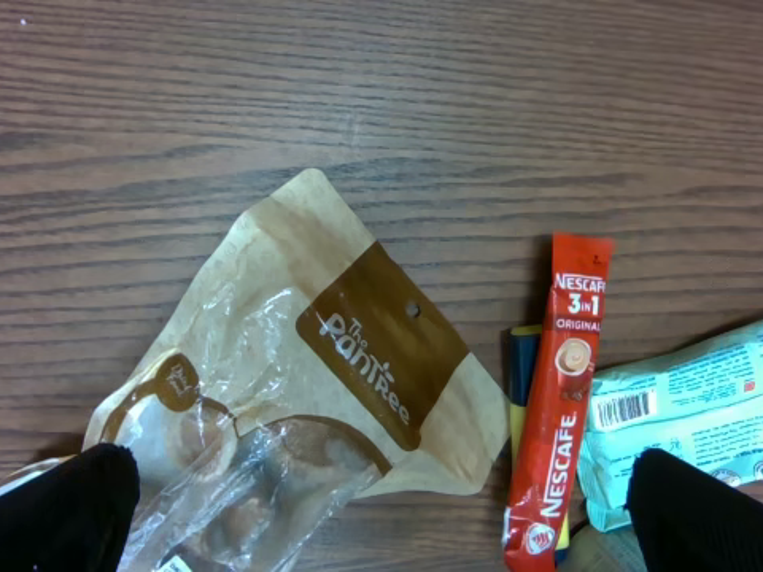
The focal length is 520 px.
how far ahead of the gripper tips is the brown pouch located at (360, 337) along its axis -> 10.7cm
How far left or right should I steer the arm to line up with the brown pouch located at (360, 337)? -> left: 1.1cm
